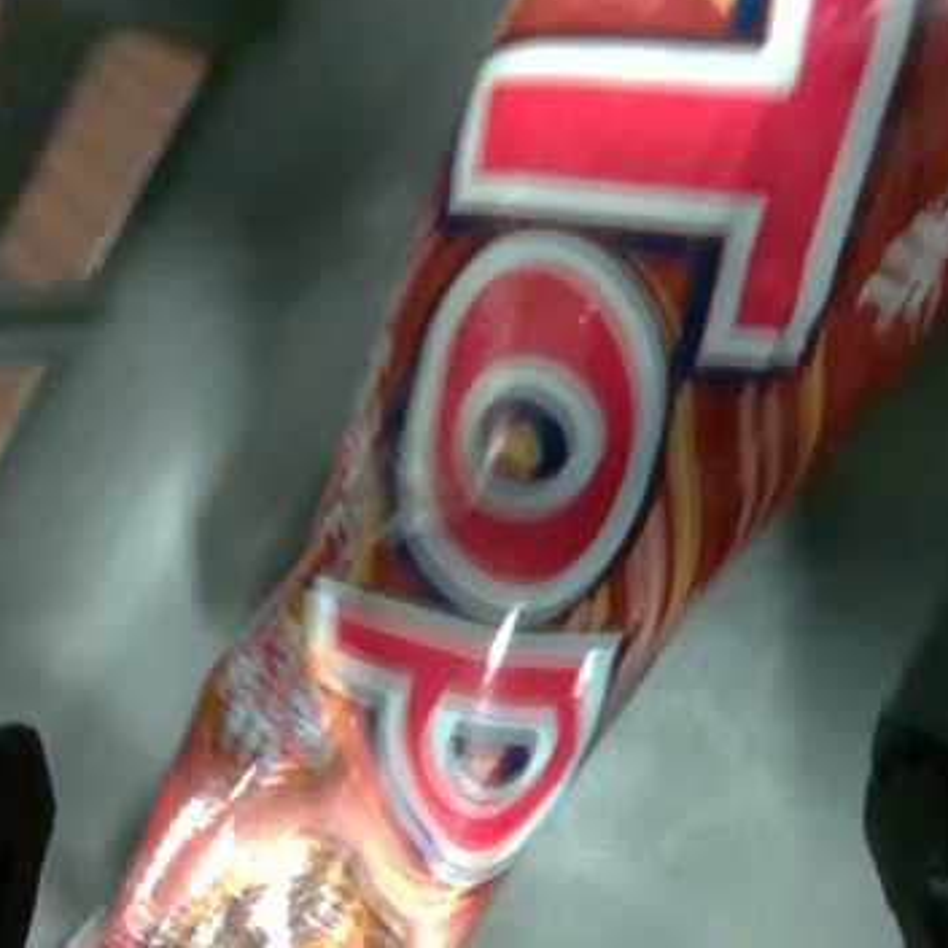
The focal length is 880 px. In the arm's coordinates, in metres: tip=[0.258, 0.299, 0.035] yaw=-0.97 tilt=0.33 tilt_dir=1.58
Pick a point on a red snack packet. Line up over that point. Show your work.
Red snack packet: at (758, 149)
Going straight down, the gripper lands at: (447, 773)
Gap right in the picture ≈ 0.026 m
Gap up in the picture ≈ 0.063 m
Picture right, in the arm's axes = (cos(yaw), sin(yaw)) = (cos(-0.97), sin(-0.97)) = (0.565, -0.825)
Picture up, in the arm's axes = (-sin(yaw), cos(yaw)) = (0.825, 0.565)
Move = gap right * picture right + gap up * picture up = 0.026 * (0.565, -0.825) + 0.063 * (0.825, 0.565) = (0.067, 0.014) m
New position = tip + move = (0.258, 0.299) + (0.067, 0.014) = (0.325, 0.313) m
Length of the move = sqrt(0.067^2 + 0.014^2) = 0.068 m
Lined up to begin with (within 0.02 m)? 0.068 >= 0.02, so no
